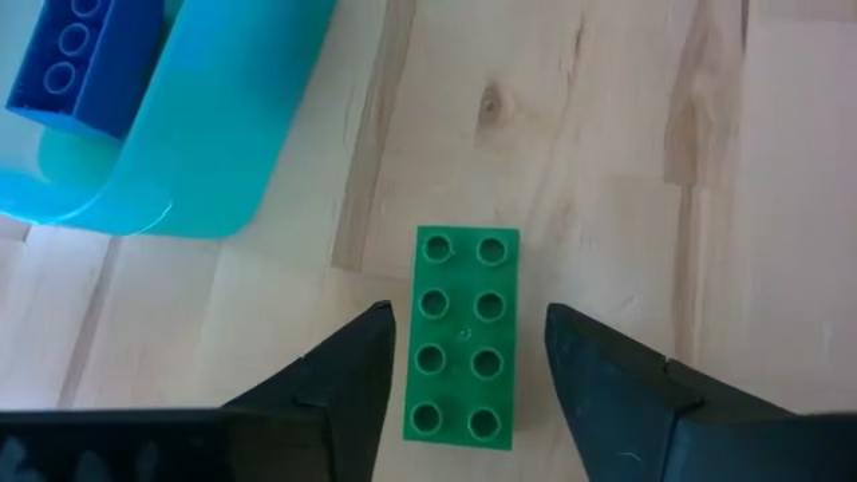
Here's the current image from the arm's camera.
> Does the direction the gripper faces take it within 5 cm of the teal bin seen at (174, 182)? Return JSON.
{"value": false}
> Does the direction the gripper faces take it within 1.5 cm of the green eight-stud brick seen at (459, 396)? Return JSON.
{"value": false}
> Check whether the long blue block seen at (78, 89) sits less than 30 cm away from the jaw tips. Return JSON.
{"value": true}
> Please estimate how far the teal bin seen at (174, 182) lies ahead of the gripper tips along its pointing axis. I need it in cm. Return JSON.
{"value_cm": 1.8}
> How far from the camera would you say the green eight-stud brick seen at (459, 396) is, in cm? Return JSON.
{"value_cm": 12.0}
